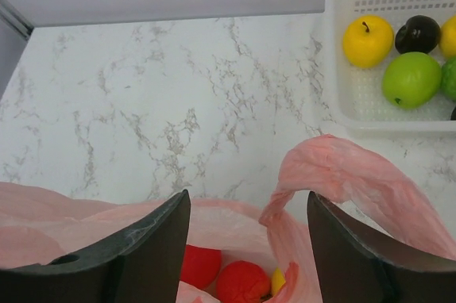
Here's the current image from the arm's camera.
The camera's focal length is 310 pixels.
**Is the yellow fruit seen at [368, 40] within a radius of 20 centimeters around the gripper fingertips?**
No

